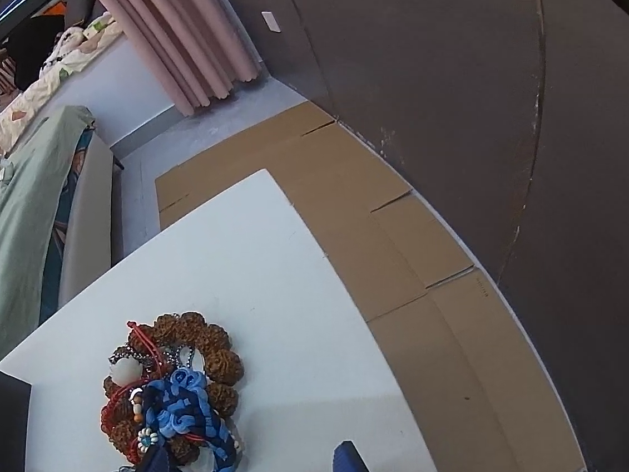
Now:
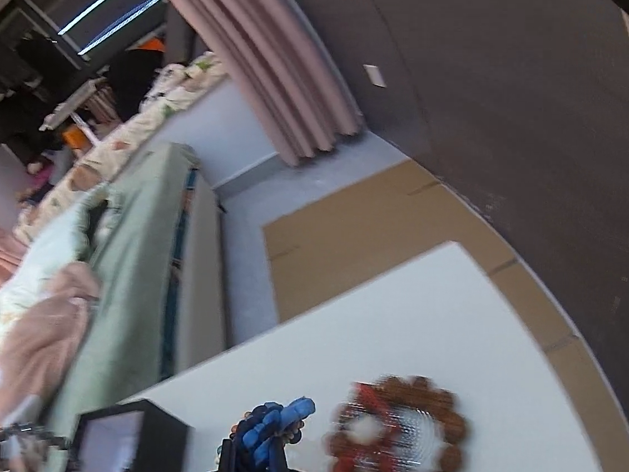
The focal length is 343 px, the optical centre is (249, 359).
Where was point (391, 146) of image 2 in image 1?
[290, 89]
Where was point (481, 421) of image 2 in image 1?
[259, 355]
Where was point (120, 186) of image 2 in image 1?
[14, 157]
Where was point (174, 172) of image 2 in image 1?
[64, 136]
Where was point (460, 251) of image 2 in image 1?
[270, 177]
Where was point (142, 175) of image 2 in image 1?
[34, 143]
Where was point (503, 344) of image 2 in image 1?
[295, 268]
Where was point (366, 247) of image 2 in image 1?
hidden
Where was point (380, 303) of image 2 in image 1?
[180, 242]
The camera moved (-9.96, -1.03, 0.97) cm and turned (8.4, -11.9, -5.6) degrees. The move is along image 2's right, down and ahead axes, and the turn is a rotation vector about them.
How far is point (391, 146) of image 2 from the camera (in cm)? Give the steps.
Same point in image 1: (290, 89)
Lens distortion: too large to triangulate
Estimated depth ≈ 118.3 cm
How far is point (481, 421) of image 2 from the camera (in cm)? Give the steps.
Same point in image 1: (259, 355)
Lens distortion: too large to triangulate
Estimated depth ≈ 17.3 cm
